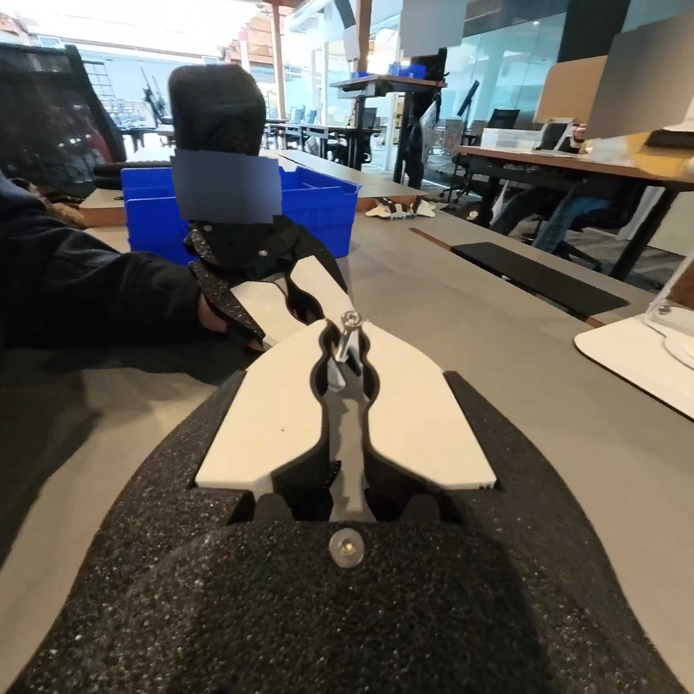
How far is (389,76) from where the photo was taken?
2512 mm

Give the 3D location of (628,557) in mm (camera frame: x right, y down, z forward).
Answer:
(149, 111, 154)

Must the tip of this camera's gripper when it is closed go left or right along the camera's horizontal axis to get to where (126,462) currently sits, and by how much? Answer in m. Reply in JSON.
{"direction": "left", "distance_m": 0.138}

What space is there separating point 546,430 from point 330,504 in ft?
0.55

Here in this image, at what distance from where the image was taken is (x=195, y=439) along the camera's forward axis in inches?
2.82

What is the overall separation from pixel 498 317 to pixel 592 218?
222.9cm

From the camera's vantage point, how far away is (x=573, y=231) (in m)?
3.15

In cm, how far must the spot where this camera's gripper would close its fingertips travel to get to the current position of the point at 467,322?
23.3

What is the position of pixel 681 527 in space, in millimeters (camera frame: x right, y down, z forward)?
(192, 103, 167)

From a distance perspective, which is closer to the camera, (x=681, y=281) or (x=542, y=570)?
(x=542, y=570)

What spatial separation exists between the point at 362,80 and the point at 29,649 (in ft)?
12.03

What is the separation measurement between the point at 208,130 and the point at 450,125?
238.25 inches

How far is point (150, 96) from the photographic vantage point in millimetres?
3566

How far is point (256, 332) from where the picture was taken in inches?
6.80

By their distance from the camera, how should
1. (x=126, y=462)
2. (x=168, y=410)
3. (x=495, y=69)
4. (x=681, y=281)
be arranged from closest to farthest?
(x=126, y=462) → (x=168, y=410) → (x=681, y=281) → (x=495, y=69)

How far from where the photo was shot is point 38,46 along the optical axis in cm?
93.7

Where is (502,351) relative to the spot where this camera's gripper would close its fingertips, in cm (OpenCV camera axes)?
(15.6, 1.5, 14.9)

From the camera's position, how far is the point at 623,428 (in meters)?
0.22

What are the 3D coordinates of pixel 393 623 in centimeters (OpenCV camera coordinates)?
(0.6, 3.8, 4.1)

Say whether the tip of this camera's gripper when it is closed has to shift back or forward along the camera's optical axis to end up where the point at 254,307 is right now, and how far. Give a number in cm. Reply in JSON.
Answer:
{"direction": "forward", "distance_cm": 3.9}

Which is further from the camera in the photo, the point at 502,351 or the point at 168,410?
the point at 502,351

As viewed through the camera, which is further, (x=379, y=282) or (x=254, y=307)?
(x=379, y=282)

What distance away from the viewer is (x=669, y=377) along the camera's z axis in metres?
0.27

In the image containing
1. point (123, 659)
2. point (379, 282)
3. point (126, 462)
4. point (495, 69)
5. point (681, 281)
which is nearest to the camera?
point (123, 659)

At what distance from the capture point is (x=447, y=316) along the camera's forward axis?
0.34 metres

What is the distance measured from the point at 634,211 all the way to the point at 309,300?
8.375 ft

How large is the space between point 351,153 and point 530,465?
15.515 ft
